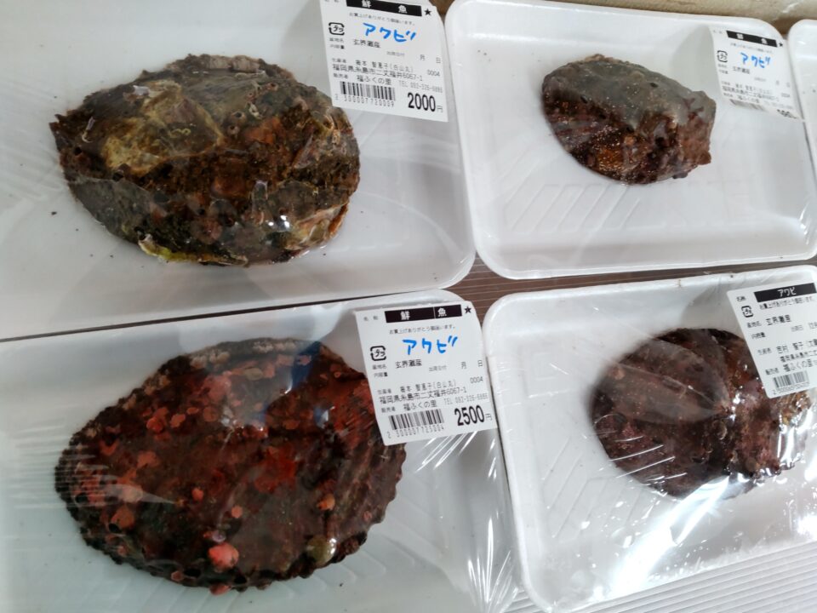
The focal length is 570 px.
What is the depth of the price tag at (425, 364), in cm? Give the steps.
Endpoints: (414, 305), (436, 437)
Real span ≈ 6.0 cm
Apparent span = √((436 - 414)² + (437 - 305)²) = 134 px
Depth = focal length · real span / apparent span = 570 · 6.0 / 134 = 25.5 cm
